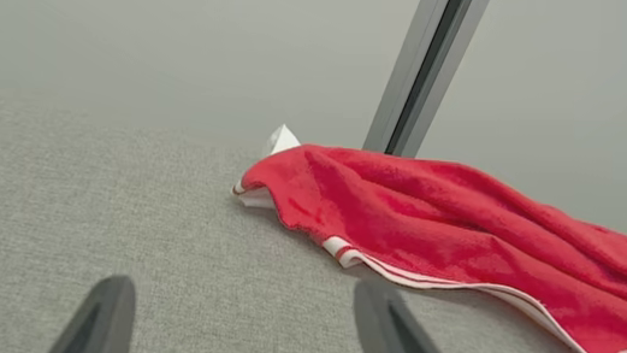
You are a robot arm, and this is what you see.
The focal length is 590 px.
Query: Estimate the distance from the camera to the spot at (416, 223). Report lengths in cm. No need to be exact.
Result: Somewhere near 30 cm.
Query: Estimate the distance from the camera to the spot at (210, 233). Report lengths in cm. No need to be exact.
Result: Somewhere near 29 cm.
Query: Estimate the distance from the camera to the spot at (272, 283). Report lengths in cm. No need to be exact.
Result: Somewhere near 26 cm.
